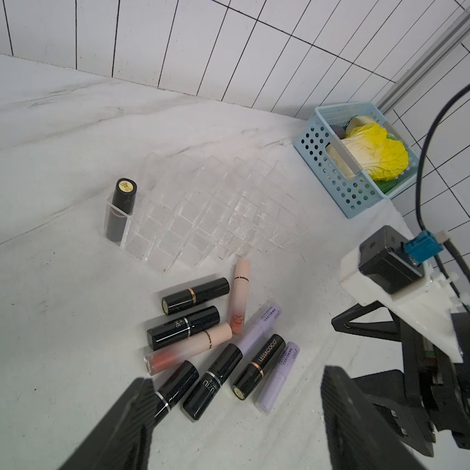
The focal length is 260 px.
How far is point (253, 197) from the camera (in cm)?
42.9
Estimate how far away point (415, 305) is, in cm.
17.7
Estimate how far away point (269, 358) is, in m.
0.30
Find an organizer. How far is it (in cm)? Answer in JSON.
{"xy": [216, 209], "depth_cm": 38.3}
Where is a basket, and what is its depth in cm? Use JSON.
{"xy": [355, 193], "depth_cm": 48.9}
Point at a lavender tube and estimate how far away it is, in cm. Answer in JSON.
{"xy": [279, 374], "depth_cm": 29.8}
